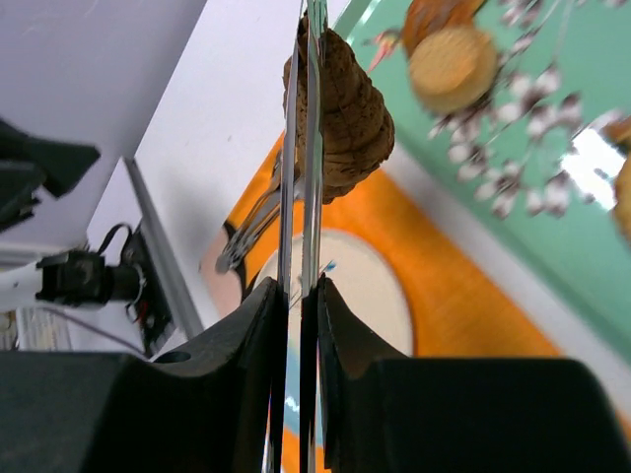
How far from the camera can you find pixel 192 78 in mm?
638

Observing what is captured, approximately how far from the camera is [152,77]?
0.71 meters

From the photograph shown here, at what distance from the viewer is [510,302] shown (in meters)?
0.28

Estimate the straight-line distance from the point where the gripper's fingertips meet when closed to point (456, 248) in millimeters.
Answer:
196

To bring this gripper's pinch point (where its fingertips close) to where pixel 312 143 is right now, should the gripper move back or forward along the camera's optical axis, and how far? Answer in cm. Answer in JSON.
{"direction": "back", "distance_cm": 2.1}

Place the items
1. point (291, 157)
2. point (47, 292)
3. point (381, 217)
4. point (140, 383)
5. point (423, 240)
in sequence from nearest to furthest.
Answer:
1. point (140, 383)
2. point (291, 157)
3. point (423, 240)
4. point (381, 217)
5. point (47, 292)

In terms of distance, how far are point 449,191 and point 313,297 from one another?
0.757 feet

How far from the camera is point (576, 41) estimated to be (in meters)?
0.27

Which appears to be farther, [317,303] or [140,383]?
[317,303]

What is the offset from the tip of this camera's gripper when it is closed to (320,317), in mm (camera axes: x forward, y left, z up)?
(-46, -8, -4)

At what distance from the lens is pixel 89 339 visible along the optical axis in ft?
2.72

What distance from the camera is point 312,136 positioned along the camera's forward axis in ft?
0.42

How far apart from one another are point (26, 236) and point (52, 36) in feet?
1.49

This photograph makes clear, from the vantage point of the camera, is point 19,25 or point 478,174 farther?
point 19,25

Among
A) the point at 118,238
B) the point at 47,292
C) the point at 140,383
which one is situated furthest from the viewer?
the point at 118,238

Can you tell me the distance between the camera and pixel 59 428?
0.099 ft

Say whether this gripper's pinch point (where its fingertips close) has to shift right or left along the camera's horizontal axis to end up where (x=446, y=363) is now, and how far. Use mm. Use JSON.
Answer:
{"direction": "right", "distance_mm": 18}

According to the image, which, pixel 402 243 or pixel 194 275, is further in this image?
pixel 194 275

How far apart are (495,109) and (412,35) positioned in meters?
0.10

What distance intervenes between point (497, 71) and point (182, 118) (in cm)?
51.1

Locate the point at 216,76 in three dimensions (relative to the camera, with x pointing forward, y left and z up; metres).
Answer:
(0.589, 0.152, 0.255)

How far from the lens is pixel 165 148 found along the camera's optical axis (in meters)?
0.68

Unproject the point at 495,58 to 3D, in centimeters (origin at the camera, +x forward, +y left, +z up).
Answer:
(28.0, -13.1, 13.5)

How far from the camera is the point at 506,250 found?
0.28 metres

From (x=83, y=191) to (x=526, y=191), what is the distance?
0.86 meters

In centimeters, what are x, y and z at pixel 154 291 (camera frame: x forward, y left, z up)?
(63.9, 26.8, -8.1)

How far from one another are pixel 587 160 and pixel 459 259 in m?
0.11
